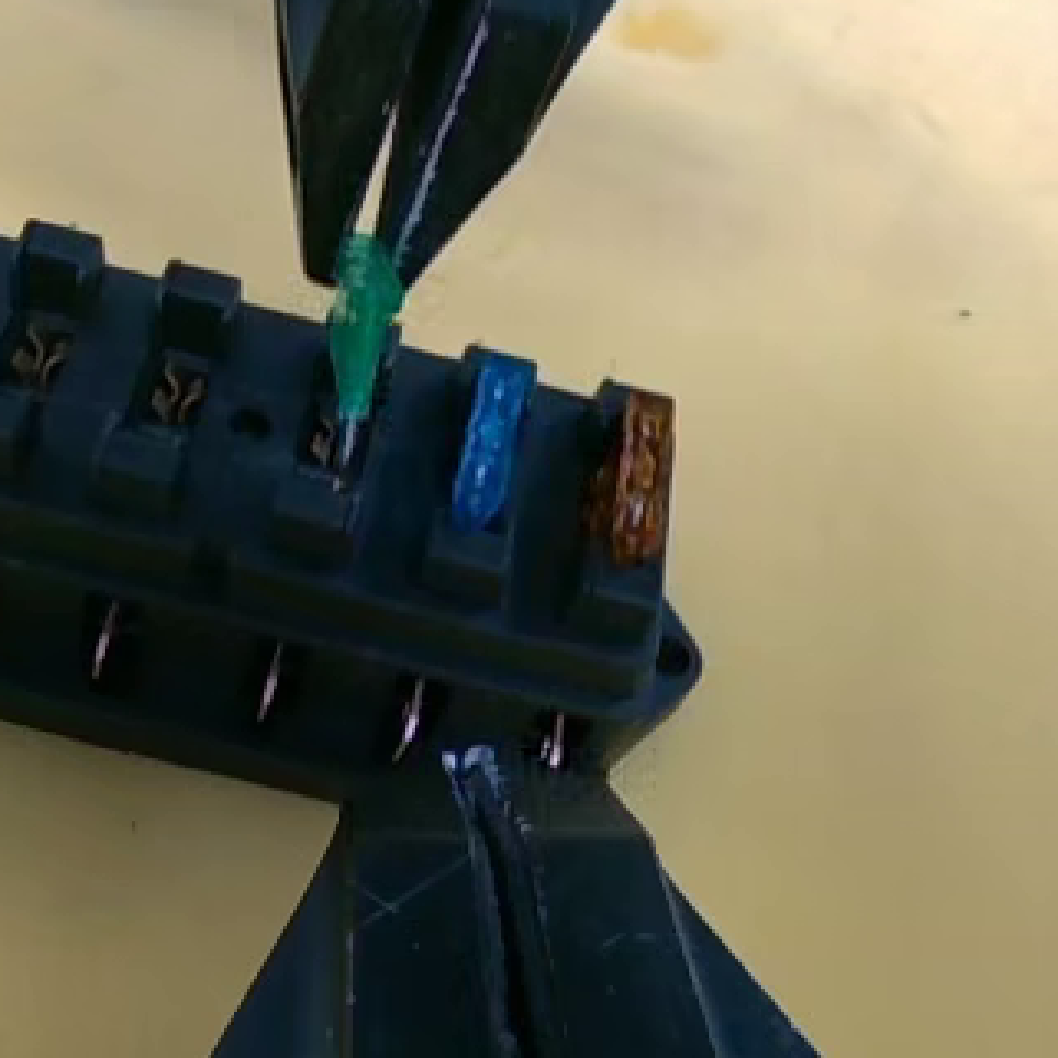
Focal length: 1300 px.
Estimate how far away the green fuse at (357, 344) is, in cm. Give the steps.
Physical span ≈ 1.8 cm
Edges: (341, 425), (378, 241)
Span in the image = √((378 − 341)² + (425 − 241)²) = 188 px
Distance = focal length × physical span / span in the image = 1300 × 1.8 / 188 = 12.4 cm
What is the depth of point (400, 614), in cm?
12.6
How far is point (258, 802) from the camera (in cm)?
14.2
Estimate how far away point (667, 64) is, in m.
0.22
